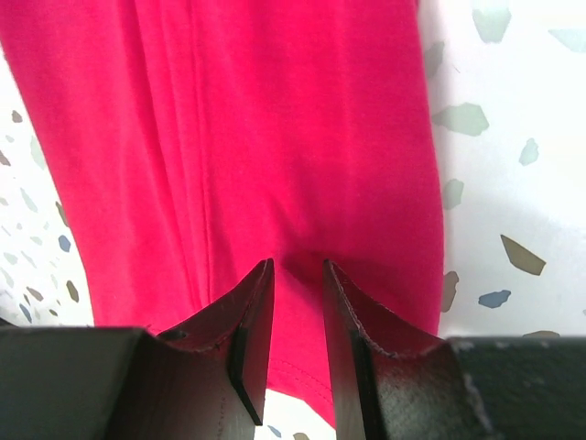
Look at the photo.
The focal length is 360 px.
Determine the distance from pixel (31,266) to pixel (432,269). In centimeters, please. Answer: 30.8 cm or so.
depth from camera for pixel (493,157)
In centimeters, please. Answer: Its depth is about 11.6 cm.
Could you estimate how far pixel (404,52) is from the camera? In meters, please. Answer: Maybe 0.111 m.
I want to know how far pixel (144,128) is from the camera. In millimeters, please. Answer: Pixel (144,128) sits about 165 mm away.
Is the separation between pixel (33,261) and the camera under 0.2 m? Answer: no
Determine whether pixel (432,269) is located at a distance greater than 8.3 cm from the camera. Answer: yes
